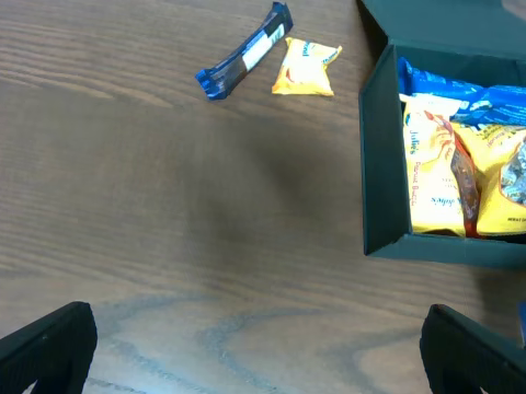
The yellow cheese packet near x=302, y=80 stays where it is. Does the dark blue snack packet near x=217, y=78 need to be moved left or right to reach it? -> right
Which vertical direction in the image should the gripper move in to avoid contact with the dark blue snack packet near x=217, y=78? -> down
